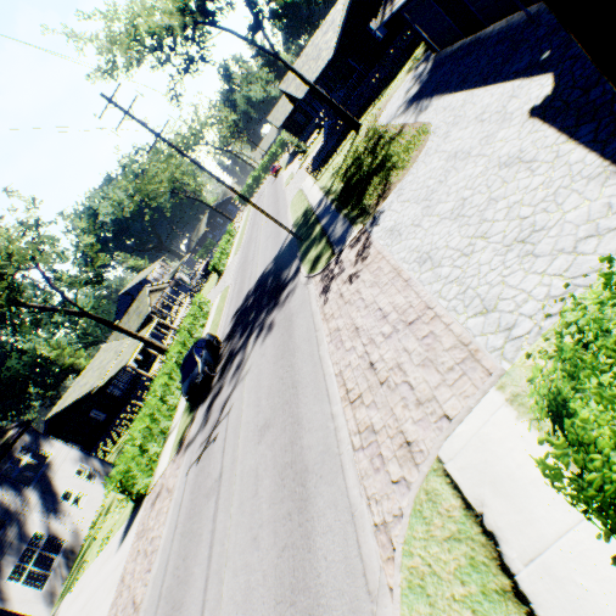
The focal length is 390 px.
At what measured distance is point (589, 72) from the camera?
810cm

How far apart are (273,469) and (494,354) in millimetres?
6680

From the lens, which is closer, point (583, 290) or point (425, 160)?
point (583, 290)

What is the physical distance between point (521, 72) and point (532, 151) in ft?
14.9

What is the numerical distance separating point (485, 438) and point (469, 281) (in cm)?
339

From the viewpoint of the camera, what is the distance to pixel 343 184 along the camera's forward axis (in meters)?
21.4

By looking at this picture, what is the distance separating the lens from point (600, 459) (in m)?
2.40

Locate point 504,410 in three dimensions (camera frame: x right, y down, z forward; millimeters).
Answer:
(2805, 1449, 5519)

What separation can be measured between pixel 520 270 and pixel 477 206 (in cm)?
289

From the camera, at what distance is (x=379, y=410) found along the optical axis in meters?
8.01

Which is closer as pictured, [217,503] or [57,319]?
[217,503]

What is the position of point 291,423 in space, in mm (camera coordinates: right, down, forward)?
(-422, 3138, 11050)

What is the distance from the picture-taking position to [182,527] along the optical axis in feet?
44.6

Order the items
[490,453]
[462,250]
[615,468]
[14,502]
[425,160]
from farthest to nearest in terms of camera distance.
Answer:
[14,502]
[425,160]
[462,250]
[490,453]
[615,468]

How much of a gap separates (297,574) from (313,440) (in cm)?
268

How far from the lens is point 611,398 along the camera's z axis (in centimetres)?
245

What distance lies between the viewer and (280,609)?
745 centimetres

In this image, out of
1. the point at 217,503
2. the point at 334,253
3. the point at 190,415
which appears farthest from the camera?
the point at 190,415

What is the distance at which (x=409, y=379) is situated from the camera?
7.70 meters

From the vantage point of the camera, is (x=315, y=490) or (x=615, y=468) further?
(x=315, y=490)

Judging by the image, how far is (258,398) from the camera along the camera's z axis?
46.7 feet

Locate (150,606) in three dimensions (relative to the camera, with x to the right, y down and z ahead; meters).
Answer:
(-4.53, 8.61, 12.23)

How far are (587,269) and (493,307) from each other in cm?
161
